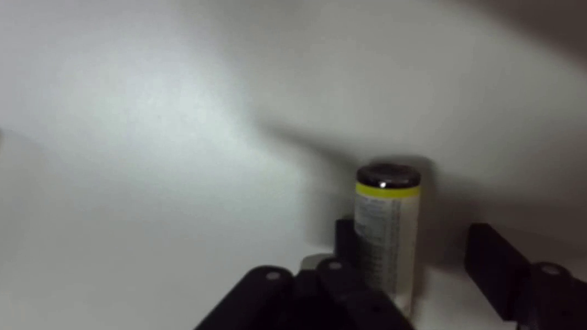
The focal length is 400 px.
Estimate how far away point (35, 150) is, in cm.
16.9
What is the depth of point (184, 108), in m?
0.159
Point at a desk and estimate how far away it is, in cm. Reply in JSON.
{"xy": [123, 220], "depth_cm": 17.7}
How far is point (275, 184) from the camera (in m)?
0.168
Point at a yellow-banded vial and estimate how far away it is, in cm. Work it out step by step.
Pixel: (387, 236)
Edges: (358, 237), (416, 241)
Apparent span = sqrt((416 - 358)^2 + (241 - 237)^2) = 58 px
Real span: about 2.2 cm
Distance from the camera = focal length * real span / apparent span = 400 * 2.2 / 58 = 15.2 cm
